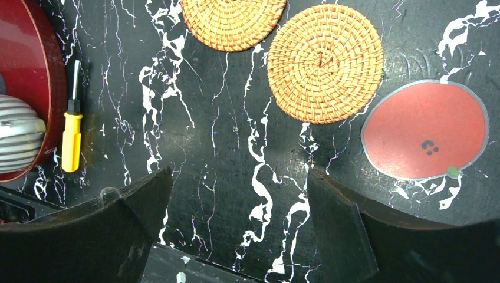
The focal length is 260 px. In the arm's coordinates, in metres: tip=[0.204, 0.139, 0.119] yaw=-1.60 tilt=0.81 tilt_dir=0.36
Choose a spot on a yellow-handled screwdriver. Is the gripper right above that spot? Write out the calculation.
Yellow-handled screwdriver: pixel (72, 135)
Going straight down, the gripper lands at: (281, 147)
Error right in the picture ~ -0.270 m
Error up in the picture ~ 0.003 m
Picture right, in the arm's axes = (cos(yaw), sin(yaw)) = (cos(-1.60), sin(-1.60)) = (-0.029, -1.000)
Picture up, in the arm's axes = (-sin(yaw), cos(yaw)) = (1.000, -0.029)
Move = error right * picture right + error up * picture up = -0.270 * (-0.029, -1.000) + 0.003 * (1.000, -0.029) = (0.011, 0.270) m
Target = tip + move = (0.204, 0.139) + (0.011, 0.270) = (0.215, 0.409) m
Distance to move = sqrt(0.011**2 + 0.270**2) = 0.270 m
Lined up (within 0.02 m)? 0.270 >= 0.02, so no
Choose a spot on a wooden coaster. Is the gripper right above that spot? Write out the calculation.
Wooden coaster: pixel (325, 56)
Going straight down, the gripper lands at: (281, 147)
Error right in the picture ~ 0.039 m
Error up in the picture ~ 0.081 m
Picture right, in the arm's axes = (cos(yaw), sin(yaw)) = (cos(-1.60), sin(-1.60)) = (-0.029, -1.000)
Picture up, in the arm's axes = (-sin(yaw), cos(yaw)) = (1.000, -0.029)
Move = error right * picture right + error up * picture up = 0.039 * (-0.029, -1.000) + 0.081 * (1.000, -0.029) = (0.080, -0.041) m
Target = tip + move = (0.204, 0.139) + (0.080, -0.041) = (0.284, 0.098) m
Distance to move = sqrt(0.080**2 + (-0.041)**2) = 0.090 m
Lined up (within 0.02 m)? 0.090 >= 0.02, so no
